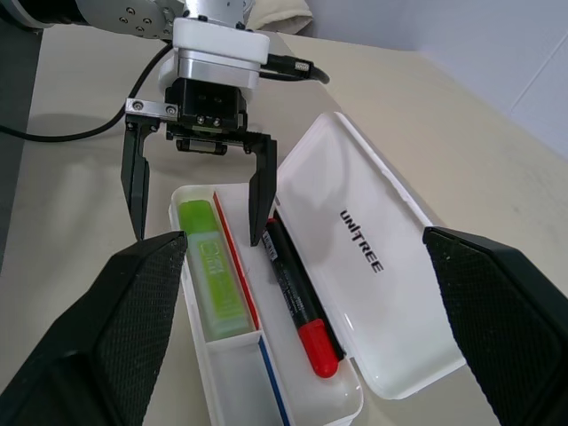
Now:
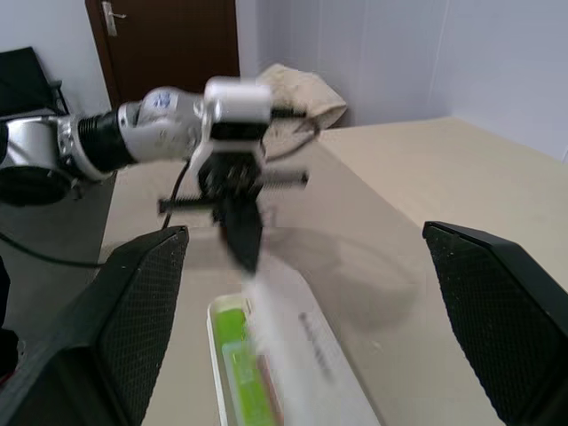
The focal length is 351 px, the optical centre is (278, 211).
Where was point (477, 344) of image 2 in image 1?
on the gripper
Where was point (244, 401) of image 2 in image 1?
[213, 290]
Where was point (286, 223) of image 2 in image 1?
[252, 123]
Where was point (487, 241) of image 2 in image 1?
on the gripper
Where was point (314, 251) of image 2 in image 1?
[282, 157]
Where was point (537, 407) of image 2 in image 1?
on the gripper
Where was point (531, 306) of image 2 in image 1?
on the gripper
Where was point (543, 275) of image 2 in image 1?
on the gripper
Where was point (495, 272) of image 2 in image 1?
on the gripper
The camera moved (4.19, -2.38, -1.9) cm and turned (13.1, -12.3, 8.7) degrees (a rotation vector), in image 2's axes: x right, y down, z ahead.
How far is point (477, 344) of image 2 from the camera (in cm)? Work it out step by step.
In image 1: it moves with the camera, so can't triangulate
Depth ≈ 7.6 cm
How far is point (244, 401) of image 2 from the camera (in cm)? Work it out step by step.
In image 1: (213, 290)
Lens distortion: small
Without the rotation = (213, 290) rotated by (-13.1, 12.3, -8.7) degrees = (307, 383)
Disparity in x = 307 - 244 = 63 px
Pixels from centre = 307 - 278 = 29 px
Depth = (focal length · move right - pixels from centre · move ahead) / disparity = (351 · 4.19 - 29 · (-1.9)) / 63 = (1470.69 - (-55.1)) / 63 = 1525.79 / 63 = 24.2 cm
